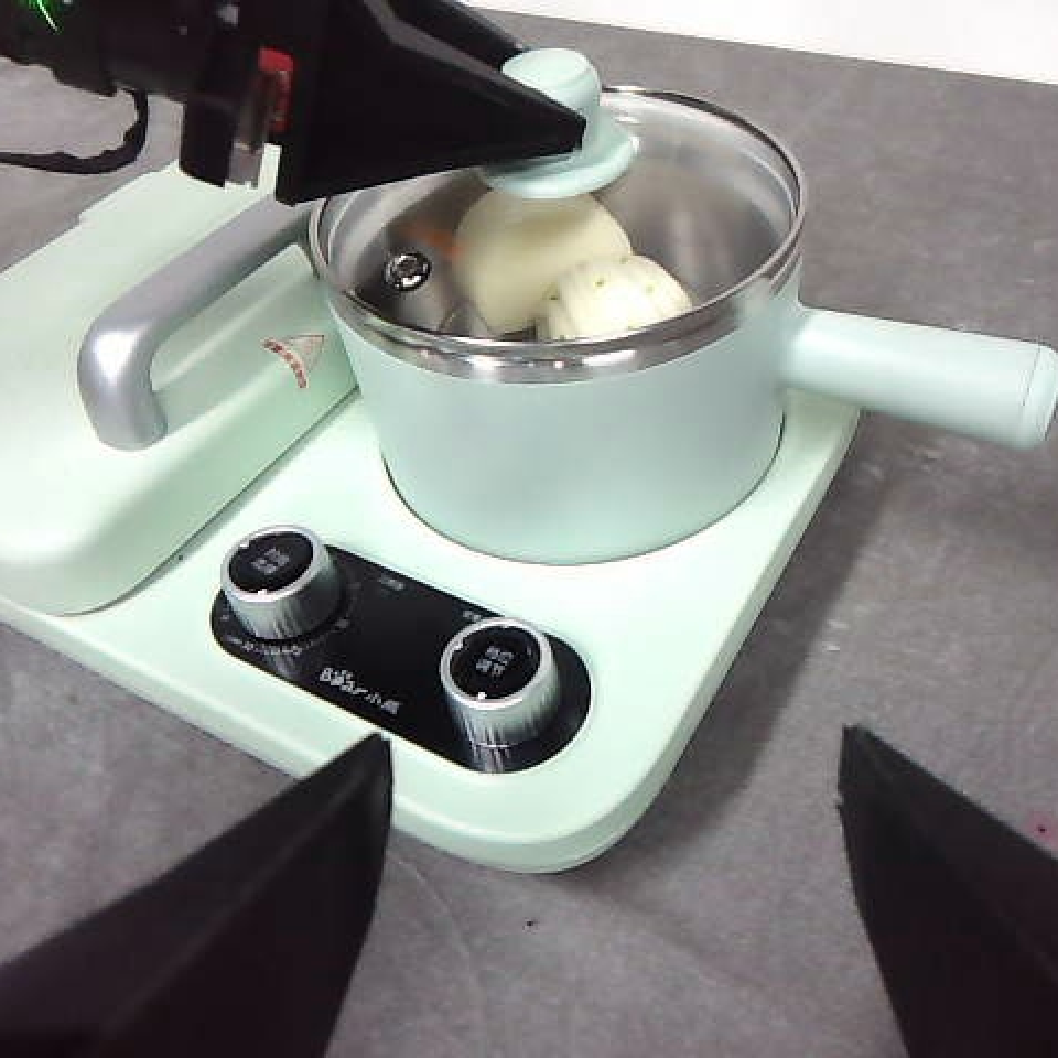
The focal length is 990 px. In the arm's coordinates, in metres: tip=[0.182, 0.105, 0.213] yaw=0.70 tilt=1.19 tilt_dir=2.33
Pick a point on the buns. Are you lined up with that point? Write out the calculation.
Buns: pixel (552, 274)
Spot straight below the gripper: below the image
Error right in the image ~ -0.031 m
Error up in the image ~ 0.249 m
Image right, in the arm's axes = (cos(yaw), sin(yaw)) = (cos(0.70), sin(0.70)) = (0.765, 0.644)
Image up, in the arm's axes = (-sin(yaw), cos(yaw)) = (-0.644, 0.765)
Move = error right * image right + error up * image up = -0.031 * (0.765, 0.644) + 0.249 * (-0.644, 0.765) = (-0.184, 0.171) m
Target = tip + move = (0.182, 0.105) + (-0.184, 0.171) = (-0.002, 0.276) m
Distance to move = sqrt((-0.184)**2 + 0.171**2) = 0.251 m
Lined up (within 0.02 m)? 0.251 >= 0.02, so no
